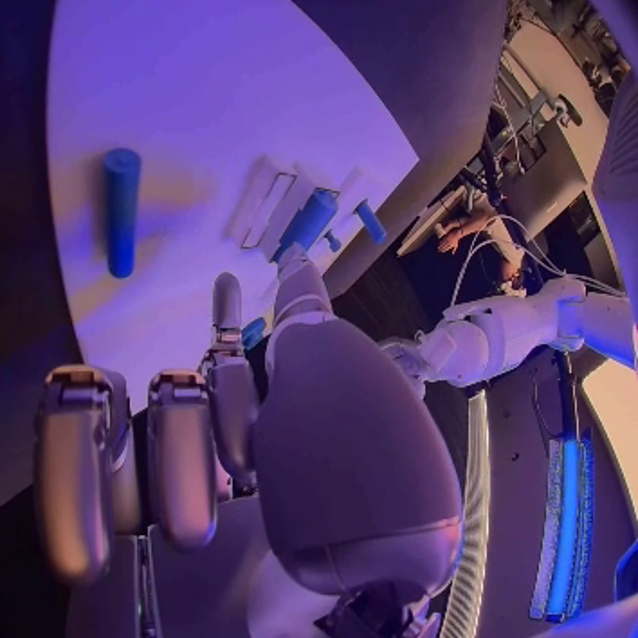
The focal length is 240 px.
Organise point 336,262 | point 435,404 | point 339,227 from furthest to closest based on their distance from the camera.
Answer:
point 435,404, point 336,262, point 339,227

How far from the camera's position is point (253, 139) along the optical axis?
0.386 feet

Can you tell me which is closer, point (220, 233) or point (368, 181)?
point (220, 233)

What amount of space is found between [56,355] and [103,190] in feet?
0.347

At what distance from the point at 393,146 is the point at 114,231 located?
26.7 cm

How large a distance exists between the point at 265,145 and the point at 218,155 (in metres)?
0.031

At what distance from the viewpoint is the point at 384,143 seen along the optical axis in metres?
0.224

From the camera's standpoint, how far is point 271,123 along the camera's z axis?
0.118 metres

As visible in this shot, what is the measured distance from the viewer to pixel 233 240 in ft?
0.573

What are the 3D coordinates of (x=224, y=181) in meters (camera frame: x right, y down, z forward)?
(-0.051, -0.065, 0.125)

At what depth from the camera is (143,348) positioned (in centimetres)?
18.1

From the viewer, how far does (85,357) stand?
12.0cm

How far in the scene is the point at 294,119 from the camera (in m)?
0.127

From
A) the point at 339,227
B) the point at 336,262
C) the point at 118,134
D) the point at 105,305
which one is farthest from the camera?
the point at 336,262

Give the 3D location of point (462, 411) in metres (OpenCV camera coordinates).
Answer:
(1.723, 0.814, 2.567)

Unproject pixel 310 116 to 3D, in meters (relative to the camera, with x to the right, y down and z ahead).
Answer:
(-0.001, -0.101, 0.134)

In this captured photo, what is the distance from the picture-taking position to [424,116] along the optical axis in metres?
0.237

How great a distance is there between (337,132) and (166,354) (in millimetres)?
236

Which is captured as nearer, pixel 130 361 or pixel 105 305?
pixel 105 305

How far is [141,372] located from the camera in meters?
0.207

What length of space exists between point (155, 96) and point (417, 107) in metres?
0.242

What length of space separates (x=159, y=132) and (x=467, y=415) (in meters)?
3.424

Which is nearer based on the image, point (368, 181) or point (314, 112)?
point (314, 112)
